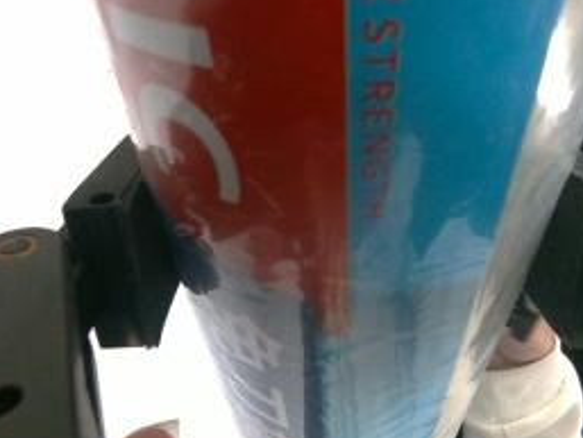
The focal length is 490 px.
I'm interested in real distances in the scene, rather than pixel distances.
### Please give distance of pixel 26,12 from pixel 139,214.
33.7 cm

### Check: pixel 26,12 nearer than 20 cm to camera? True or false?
false

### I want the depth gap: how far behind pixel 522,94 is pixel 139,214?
2.9 cm

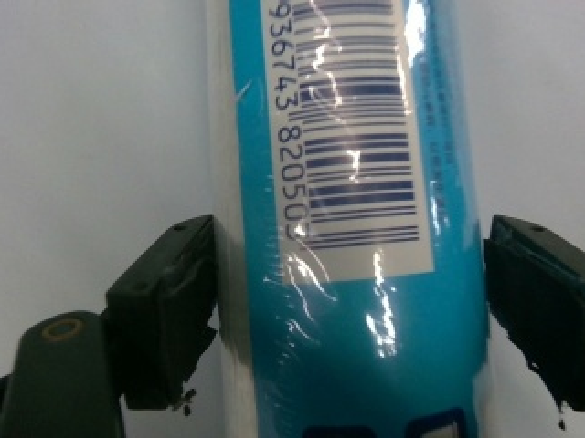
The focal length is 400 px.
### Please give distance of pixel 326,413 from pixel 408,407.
1.3 cm

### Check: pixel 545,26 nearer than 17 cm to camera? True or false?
true

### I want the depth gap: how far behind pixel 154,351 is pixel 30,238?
6.0 cm

